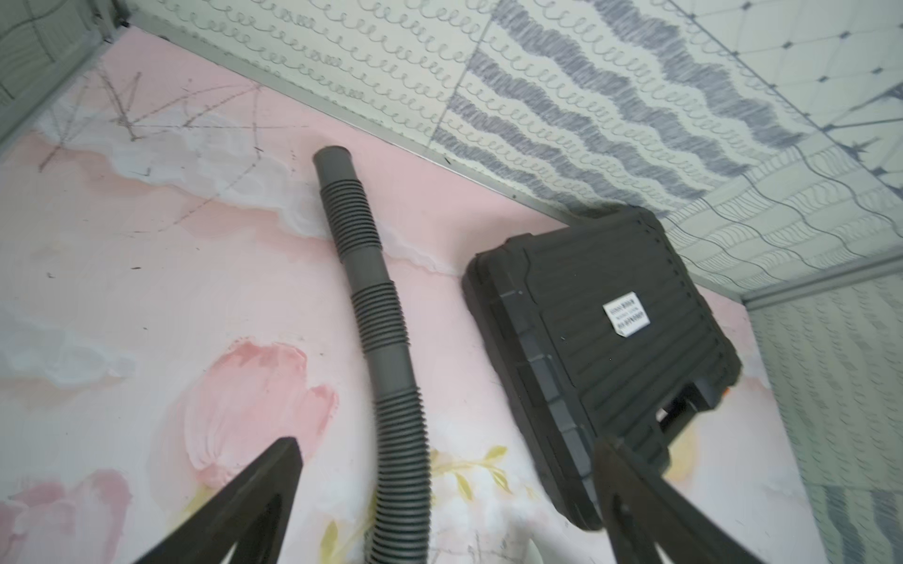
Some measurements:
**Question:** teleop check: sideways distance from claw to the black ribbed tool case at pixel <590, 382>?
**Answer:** For the black ribbed tool case at pixel <590, 382>: 150 millimetres right.

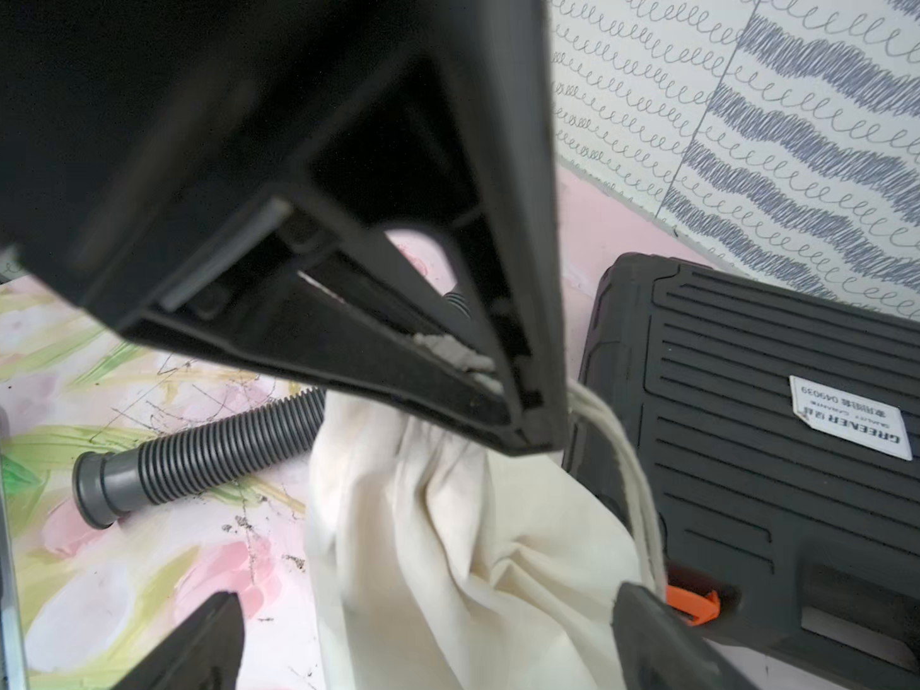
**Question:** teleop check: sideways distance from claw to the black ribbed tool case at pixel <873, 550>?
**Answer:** For the black ribbed tool case at pixel <873, 550>: 258 millimetres right.

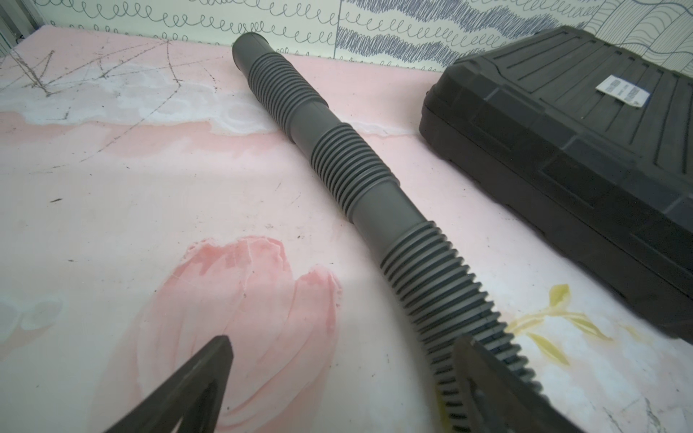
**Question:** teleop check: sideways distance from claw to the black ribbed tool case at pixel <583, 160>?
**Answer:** For the black ribbed tool case at pixel <583, 160>: 173 millimetres right.

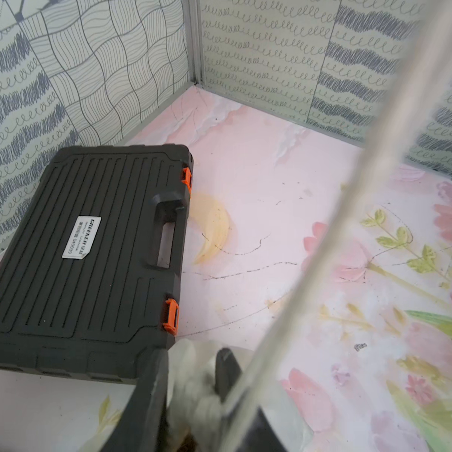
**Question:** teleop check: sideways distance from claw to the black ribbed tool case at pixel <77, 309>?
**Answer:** For the black ribbed tool case at pixel <77, 309>: 149 millimetres left.

